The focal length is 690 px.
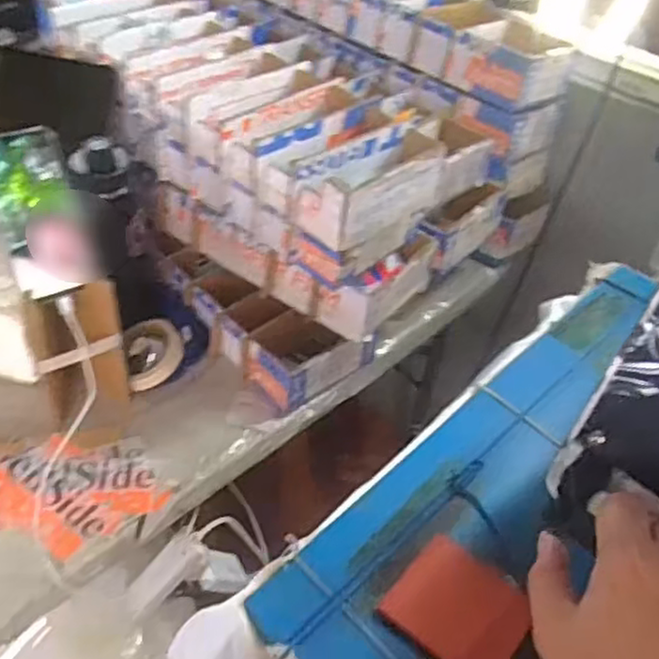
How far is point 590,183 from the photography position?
1.03 metres

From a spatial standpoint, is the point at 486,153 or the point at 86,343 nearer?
the point at 86,343

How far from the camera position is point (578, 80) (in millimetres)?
1025

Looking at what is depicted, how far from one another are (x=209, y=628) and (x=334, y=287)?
0.40 meters

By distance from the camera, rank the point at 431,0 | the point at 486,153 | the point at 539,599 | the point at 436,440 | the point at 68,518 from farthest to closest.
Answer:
1. the point at 431,0
2. the point at 486,153
3. the point at 68,518
4. the point at 436,440
5. the point at 539,599

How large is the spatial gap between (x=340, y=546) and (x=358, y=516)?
1.30 inches

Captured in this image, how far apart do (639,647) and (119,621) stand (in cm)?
70.2

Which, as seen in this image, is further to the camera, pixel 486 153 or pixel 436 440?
pixel 486 153

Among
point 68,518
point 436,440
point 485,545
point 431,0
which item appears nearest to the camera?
point 485,545

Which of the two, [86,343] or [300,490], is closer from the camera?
[86,343]

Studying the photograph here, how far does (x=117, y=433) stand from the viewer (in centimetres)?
83.9

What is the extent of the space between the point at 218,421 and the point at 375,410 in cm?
91.3

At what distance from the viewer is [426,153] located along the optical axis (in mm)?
804

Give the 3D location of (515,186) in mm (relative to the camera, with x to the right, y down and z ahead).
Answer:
(293, -225, 1091)

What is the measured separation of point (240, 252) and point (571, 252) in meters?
0.53

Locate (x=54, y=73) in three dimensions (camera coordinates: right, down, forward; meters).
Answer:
(-0.361, -0.336, 0.907)

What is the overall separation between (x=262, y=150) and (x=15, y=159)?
25.0 centimetres

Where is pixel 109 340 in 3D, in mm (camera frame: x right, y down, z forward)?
(-244, 12, 767)

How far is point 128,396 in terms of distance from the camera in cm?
85.7

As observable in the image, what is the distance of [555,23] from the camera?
1254mm

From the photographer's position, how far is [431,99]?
1.02m

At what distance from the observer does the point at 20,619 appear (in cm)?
67.6

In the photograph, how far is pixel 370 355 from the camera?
0.93 m
